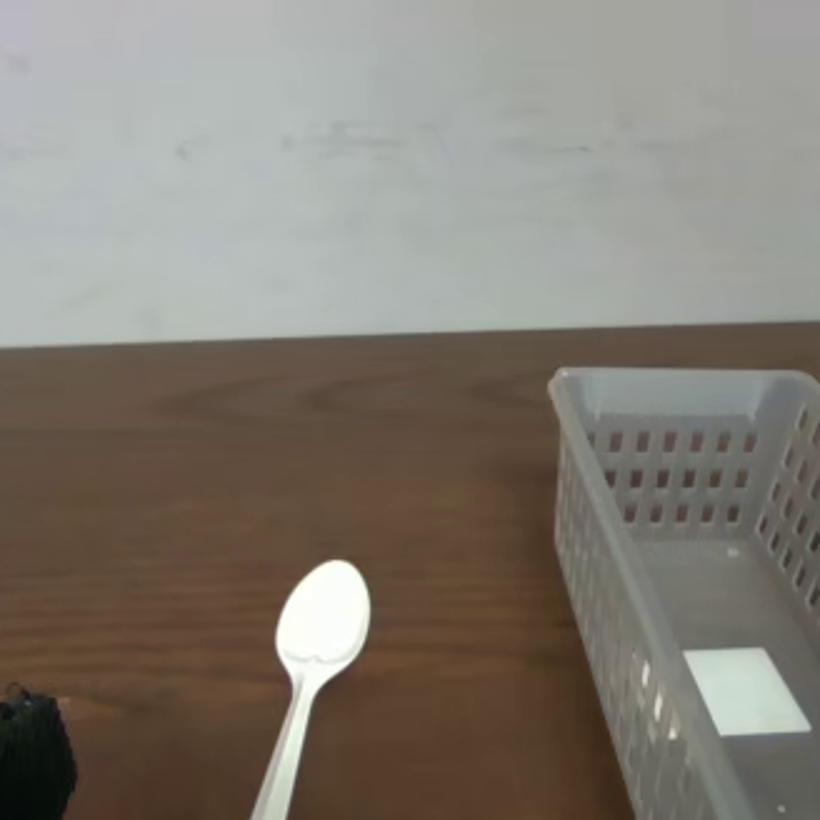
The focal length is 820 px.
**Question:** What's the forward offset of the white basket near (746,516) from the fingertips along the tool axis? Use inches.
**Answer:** 11.3 in

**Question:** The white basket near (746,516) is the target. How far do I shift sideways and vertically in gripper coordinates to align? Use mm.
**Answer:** 157 mm right, then 139 mm down

